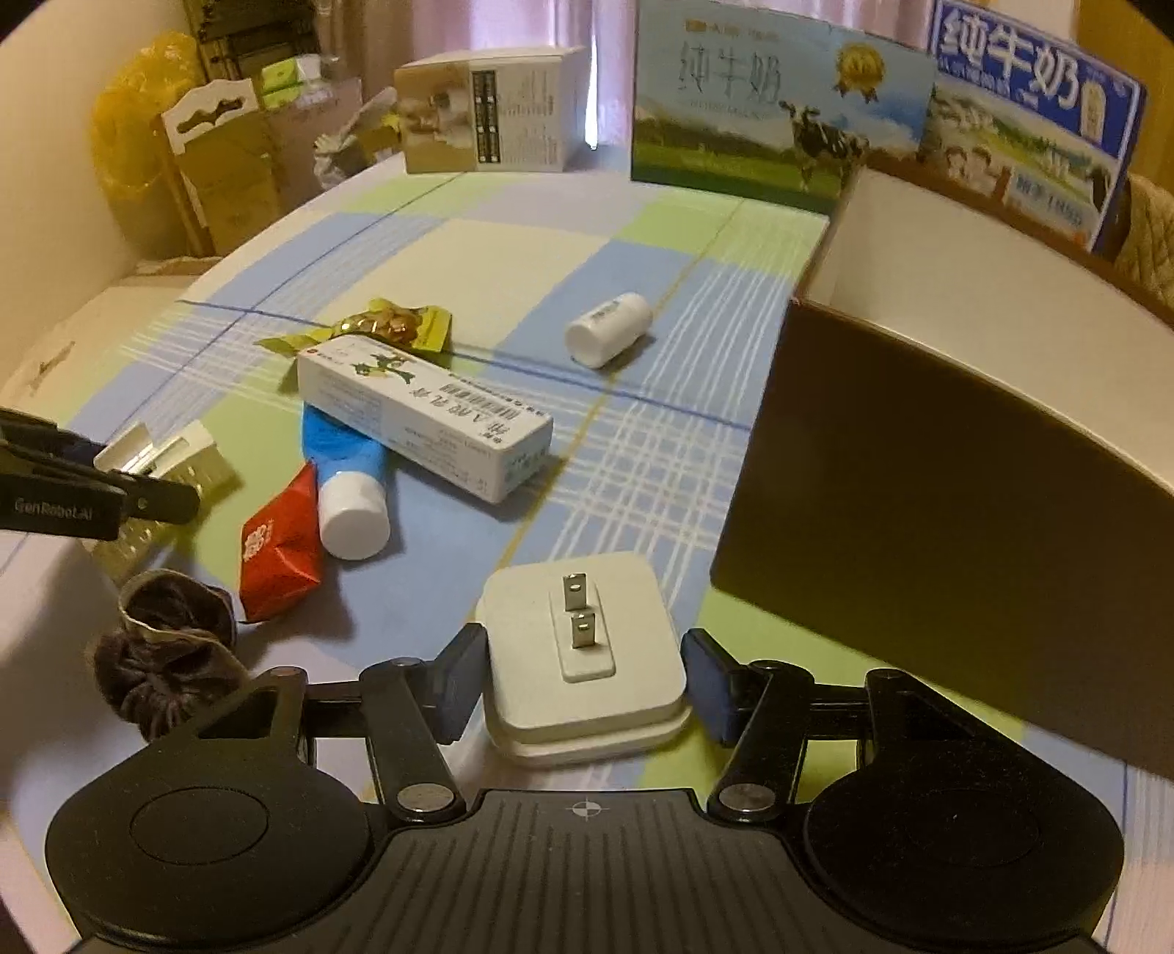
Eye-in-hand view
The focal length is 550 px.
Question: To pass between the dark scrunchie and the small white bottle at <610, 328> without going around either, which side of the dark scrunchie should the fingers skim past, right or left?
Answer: right

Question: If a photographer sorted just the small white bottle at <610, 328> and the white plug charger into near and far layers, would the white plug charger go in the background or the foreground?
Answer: the foreground

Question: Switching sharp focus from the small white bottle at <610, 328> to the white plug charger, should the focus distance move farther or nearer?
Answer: nearer

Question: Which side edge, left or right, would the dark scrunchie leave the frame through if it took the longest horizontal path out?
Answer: right

